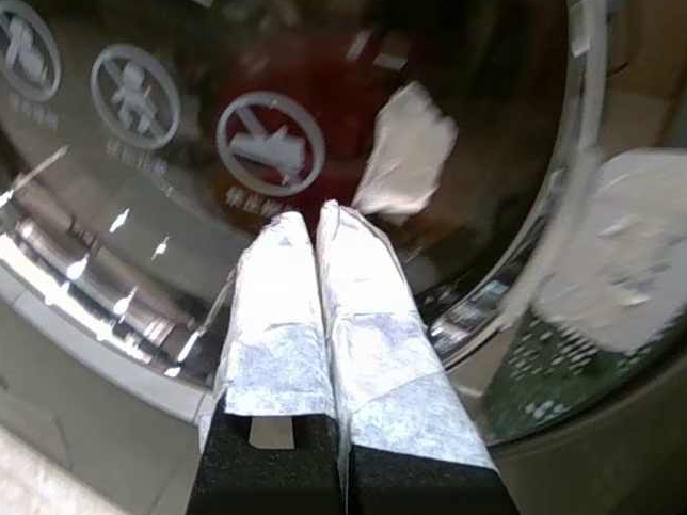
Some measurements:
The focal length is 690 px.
Input: Given the spot at <161, 81> and the spot at <118, 479>, return the one closer to the camera. Use a full sentence.
Output: Comparing how far the spot at <161, 81> and the spot at <118, 479> are from the camera, the nearer is the spot at <161, 81>.
Input: Estimate depth: the spot at <138, 41>. Use a full sentence.
Output: Relative to the camera, the spot at <138, 41> sits at a depth of 0.317 m.
Input: Distance of the spot at <1, 125> from the lens? Use a full sentence.
Output: Looking through the camera, the spot at <1, 125> is about 0.393 m away.
